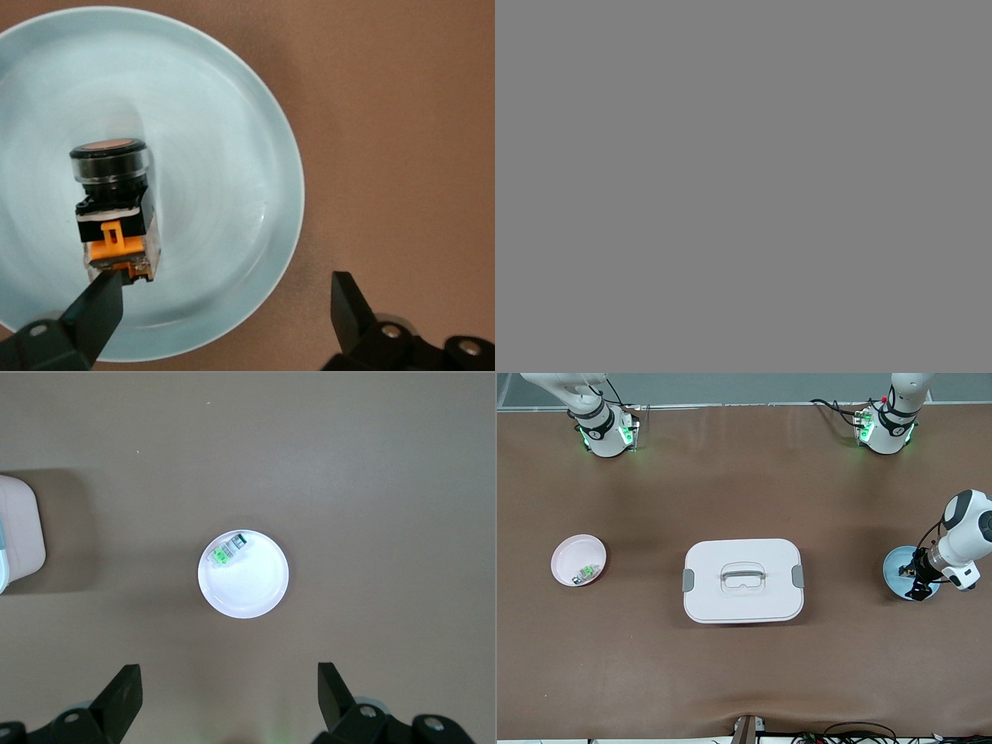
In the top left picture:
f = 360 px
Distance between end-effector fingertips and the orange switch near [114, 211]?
~0.063 meters

